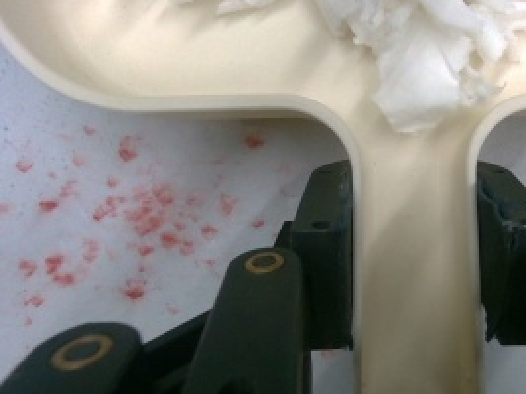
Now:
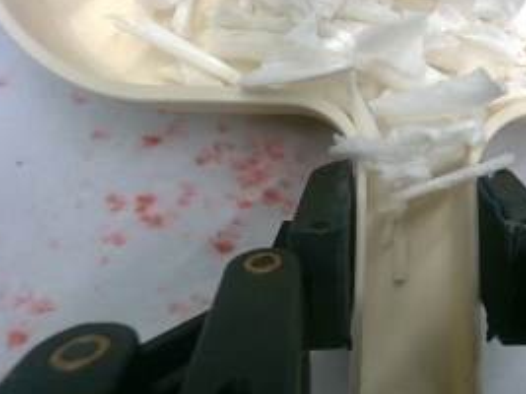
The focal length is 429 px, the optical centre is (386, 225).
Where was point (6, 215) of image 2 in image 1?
out of view
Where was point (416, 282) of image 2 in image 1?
moved
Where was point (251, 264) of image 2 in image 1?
on the gripper
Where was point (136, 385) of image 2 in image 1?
on the gripper
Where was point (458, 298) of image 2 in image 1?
moved
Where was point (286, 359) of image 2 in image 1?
on the gripper
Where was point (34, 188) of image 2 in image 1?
out of view
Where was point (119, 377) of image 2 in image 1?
on the gripper
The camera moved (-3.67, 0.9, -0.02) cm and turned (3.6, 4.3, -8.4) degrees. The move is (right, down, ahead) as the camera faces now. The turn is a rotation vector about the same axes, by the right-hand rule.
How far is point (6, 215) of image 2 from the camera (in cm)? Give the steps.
Match in image 1: out of view, so can't triangulate
Depth by eye ≈ 10.0 cm
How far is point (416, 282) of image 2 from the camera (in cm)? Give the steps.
Match in image 1: it moved, so can't triangulate
Depth by eye ≈ 9.1 cm
